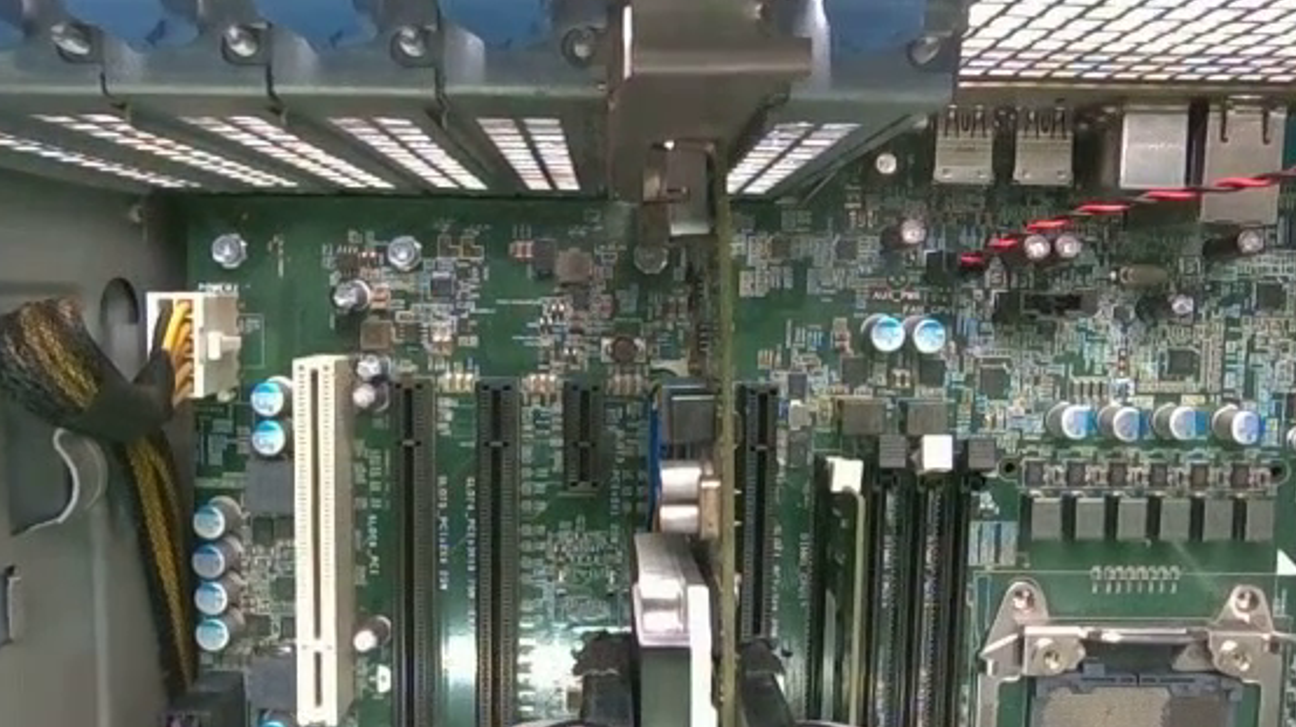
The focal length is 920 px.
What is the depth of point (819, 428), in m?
0.22
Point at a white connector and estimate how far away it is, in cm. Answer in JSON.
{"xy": [321, 377], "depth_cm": 20.8}
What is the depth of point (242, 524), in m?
0.22
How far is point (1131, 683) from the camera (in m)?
0.23
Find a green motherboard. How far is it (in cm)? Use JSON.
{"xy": [922, 501], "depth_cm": 22.0}
